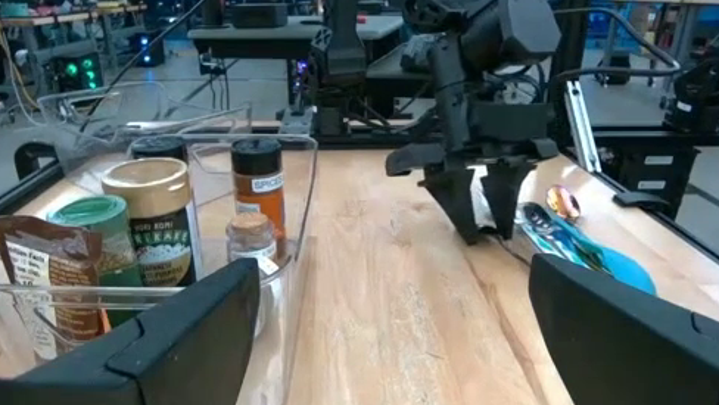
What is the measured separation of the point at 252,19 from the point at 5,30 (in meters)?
3.783

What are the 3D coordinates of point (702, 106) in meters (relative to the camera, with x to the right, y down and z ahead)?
(0.544, -0.152, 0.760)

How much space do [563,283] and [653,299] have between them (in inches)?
0.61

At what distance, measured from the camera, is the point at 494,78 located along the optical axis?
1.475ft

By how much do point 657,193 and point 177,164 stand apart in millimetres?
774

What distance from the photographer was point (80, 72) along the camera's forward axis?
4.287m

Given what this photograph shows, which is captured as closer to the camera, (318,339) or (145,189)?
(145,189)

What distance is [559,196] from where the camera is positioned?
53.8 cm

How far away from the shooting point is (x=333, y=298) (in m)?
0.399

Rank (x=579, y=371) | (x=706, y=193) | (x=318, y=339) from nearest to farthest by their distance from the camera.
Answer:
(x=579, y=371), (x=318, y=339), (x=706, y=193)

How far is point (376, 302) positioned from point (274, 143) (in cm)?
16.2

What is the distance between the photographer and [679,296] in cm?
40.0

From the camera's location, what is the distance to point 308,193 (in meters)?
0.554

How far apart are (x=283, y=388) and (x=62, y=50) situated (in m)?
4.958

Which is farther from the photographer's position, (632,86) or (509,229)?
(632,86)

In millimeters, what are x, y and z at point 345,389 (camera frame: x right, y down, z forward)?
(-9, 120, 309)

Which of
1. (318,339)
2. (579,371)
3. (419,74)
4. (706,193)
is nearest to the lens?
(579,371)

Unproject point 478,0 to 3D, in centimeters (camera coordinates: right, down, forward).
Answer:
(11.3, -19.2, 44.9)

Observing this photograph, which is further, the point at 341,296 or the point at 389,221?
the point at 389,221

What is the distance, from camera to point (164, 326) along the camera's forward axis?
0.234 feet

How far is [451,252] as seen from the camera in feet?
1.525

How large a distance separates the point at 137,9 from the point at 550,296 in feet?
17.743

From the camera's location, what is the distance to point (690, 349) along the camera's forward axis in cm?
6.4
